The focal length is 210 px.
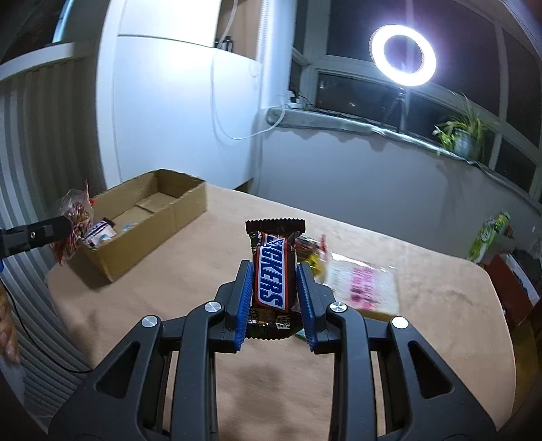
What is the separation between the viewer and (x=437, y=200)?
63.7cm

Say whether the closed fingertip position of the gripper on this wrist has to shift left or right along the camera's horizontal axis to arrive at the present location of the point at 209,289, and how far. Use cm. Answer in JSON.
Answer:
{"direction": "left", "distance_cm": 8.1}

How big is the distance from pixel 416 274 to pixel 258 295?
32.6 cm

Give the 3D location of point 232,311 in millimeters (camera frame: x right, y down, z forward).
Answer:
(-16, 39, 77)

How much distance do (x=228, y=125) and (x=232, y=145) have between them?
0.082 meters

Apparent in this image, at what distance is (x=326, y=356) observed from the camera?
179 millimetres

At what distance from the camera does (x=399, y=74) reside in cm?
55.9

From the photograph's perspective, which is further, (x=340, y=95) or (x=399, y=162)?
(x=340, y=95)

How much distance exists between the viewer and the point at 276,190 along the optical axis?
92.7cm

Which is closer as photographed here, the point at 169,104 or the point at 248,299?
the point at 248,299

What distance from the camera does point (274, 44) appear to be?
0.702 meters

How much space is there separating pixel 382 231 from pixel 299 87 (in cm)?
113.4

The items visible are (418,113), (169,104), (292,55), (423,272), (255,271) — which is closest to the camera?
(255,271)

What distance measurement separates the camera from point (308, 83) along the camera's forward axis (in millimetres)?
1287

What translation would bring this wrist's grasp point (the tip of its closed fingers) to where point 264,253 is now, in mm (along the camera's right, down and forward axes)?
(-6, -12, -1)

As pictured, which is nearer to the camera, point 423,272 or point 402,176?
point 423,272

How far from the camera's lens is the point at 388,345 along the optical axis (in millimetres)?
58

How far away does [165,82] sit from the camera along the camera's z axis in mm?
371

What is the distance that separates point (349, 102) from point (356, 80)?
0.613 feet

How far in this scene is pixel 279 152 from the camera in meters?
0.848

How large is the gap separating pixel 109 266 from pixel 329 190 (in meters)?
0.777

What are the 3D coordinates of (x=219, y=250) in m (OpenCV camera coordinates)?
(-0.082, 0.057, 0.318)

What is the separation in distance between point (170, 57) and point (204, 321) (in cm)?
54.0

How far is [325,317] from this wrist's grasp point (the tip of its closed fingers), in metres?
0.059

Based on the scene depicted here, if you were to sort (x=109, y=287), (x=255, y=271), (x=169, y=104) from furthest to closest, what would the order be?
(x=169, y=104), (x=109, y=287), (x=255, y=271)

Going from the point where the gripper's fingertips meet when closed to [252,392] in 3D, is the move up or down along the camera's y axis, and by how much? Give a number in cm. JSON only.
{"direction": "down", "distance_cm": 12.9}

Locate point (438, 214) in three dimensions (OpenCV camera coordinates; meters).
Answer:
(0.682, 0.000, 0.653)
